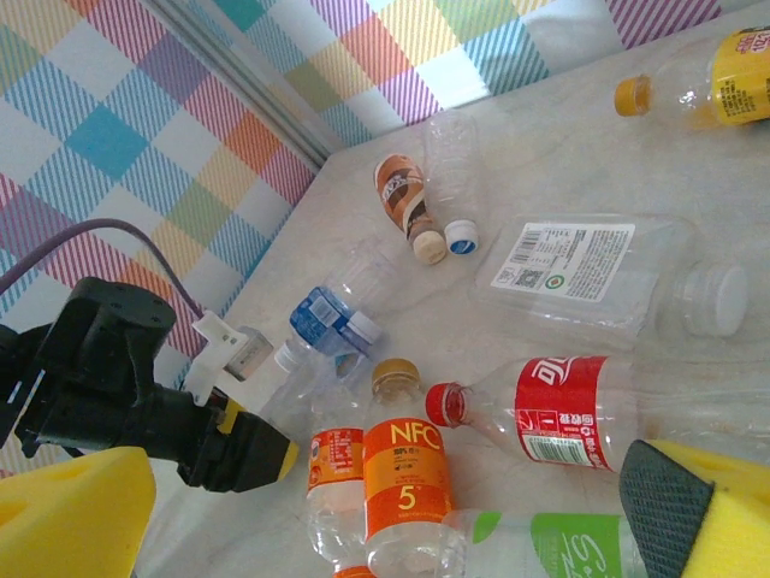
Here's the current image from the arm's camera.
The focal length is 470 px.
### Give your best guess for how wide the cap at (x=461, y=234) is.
32 millimetres

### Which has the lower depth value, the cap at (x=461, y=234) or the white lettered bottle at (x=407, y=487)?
The white lettered bottle

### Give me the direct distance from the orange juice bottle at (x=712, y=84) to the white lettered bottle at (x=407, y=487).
338 millimetres

